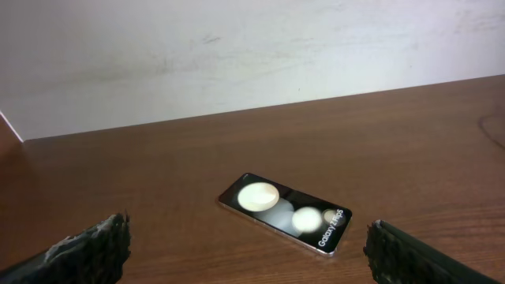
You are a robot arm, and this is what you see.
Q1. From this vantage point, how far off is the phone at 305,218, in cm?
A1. 30.7 centimeters

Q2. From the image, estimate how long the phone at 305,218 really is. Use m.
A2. 0.163 meters

